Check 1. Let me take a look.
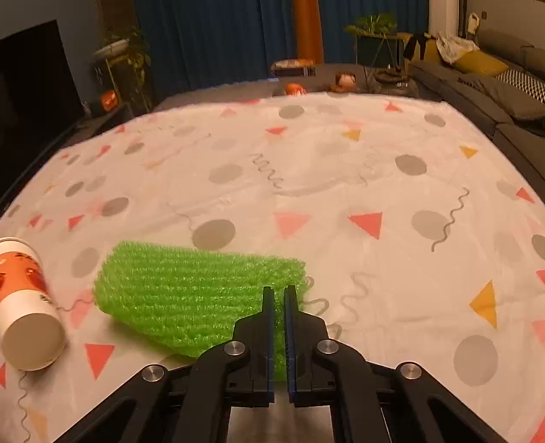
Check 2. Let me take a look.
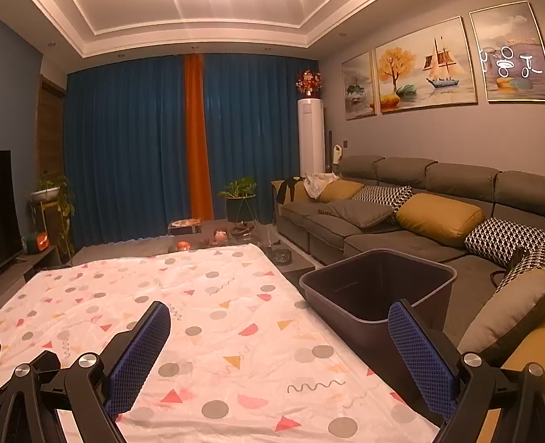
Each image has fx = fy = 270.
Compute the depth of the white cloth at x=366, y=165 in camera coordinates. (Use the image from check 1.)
about 22.5 cm

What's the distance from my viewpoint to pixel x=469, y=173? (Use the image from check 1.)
about 20.6 cm

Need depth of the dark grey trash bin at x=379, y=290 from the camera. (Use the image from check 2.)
about 56.1 cm

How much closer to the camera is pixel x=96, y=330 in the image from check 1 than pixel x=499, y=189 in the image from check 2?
110.3 cm

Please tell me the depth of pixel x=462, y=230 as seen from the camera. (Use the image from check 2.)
about 131.1 cm

